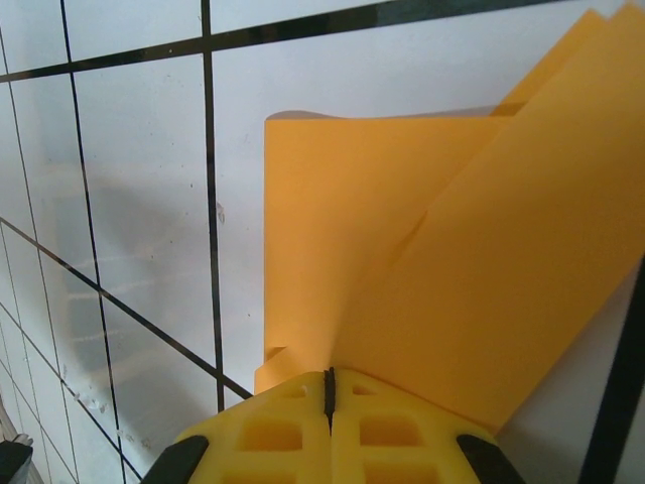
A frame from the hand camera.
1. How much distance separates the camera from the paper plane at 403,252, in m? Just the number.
0.075
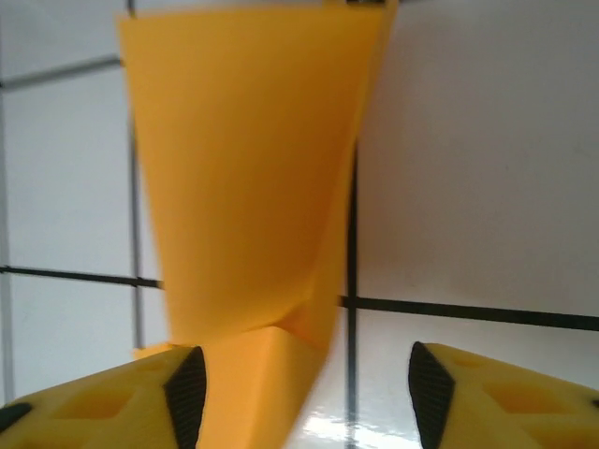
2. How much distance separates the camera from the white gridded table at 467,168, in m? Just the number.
0.112
